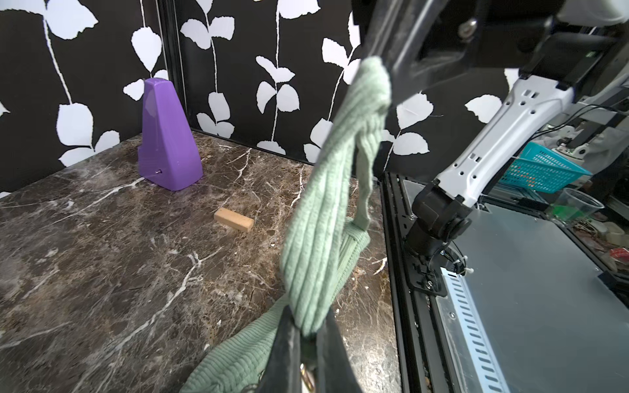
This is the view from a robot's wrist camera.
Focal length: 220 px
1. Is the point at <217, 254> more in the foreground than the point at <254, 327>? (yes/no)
No.
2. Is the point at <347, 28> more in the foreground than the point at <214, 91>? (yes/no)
Yes.
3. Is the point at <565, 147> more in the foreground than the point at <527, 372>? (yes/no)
No.
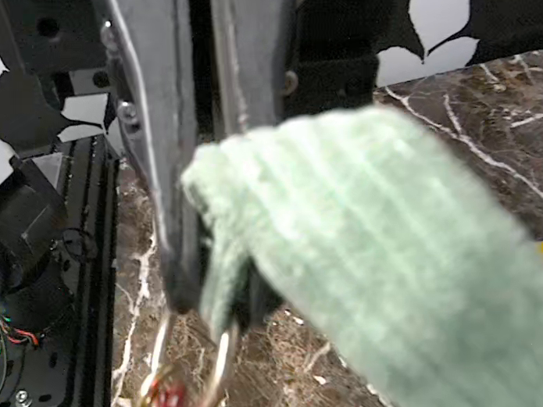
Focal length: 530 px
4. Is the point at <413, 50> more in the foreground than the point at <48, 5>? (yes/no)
No.
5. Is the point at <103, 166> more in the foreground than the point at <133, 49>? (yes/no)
No.
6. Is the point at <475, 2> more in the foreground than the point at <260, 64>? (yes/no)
No.
